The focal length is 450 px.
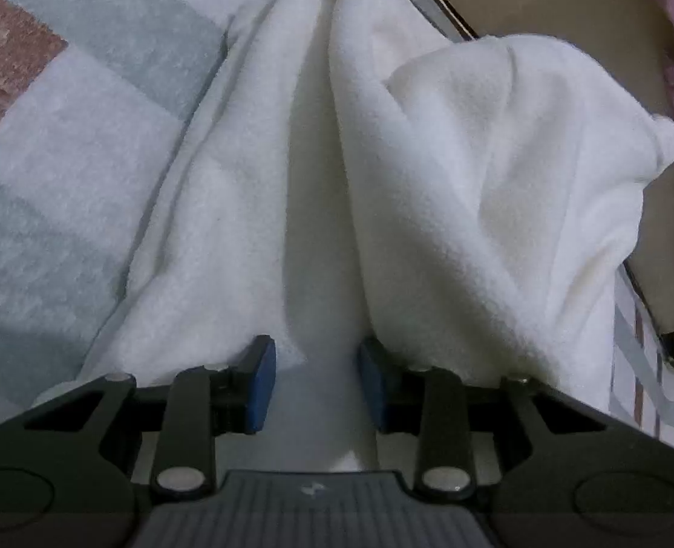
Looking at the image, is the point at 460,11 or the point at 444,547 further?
the point at 460,11

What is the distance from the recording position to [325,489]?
6.3 cm

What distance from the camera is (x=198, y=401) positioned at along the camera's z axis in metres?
0.086

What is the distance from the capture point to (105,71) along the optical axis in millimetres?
160

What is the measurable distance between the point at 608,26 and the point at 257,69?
0.387 m

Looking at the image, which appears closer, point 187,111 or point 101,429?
point 101,429

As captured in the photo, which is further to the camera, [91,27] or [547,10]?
[547,10]

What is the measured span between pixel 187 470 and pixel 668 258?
0.696 meters

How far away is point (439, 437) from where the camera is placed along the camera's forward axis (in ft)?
0.254

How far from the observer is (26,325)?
5.09 inches

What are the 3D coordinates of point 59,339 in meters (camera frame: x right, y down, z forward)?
(-0.098, 0.024, 0.136)

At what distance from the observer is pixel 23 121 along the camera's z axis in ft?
0.443

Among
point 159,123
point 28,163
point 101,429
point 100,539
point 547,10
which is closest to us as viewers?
point 100,539

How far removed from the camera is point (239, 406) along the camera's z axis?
9.8 centimetres

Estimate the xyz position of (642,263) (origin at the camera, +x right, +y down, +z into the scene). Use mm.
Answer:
(464, -10, 564)

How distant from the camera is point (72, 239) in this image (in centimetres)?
14.5

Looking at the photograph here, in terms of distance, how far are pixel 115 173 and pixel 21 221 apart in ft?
0.142

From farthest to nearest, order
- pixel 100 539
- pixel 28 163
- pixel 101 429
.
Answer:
pixel 28 163
pixel 101 429
pixel 100 539

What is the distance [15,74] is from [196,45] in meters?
0.091

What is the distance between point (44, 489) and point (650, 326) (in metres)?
0.869

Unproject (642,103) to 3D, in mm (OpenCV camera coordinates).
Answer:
(343, -182, 384)

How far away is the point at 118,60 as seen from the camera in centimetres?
16.5

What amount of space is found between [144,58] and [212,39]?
0.136 feet
